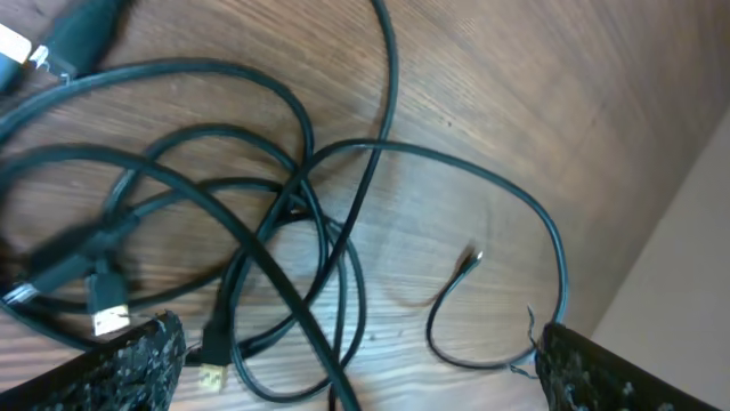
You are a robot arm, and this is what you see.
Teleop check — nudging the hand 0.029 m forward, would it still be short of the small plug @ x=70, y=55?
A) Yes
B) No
A)
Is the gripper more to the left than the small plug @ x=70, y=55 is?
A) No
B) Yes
A)
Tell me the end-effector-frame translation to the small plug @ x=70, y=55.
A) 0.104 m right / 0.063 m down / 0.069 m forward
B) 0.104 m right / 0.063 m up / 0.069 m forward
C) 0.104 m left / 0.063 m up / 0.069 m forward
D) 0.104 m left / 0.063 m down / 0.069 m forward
C)
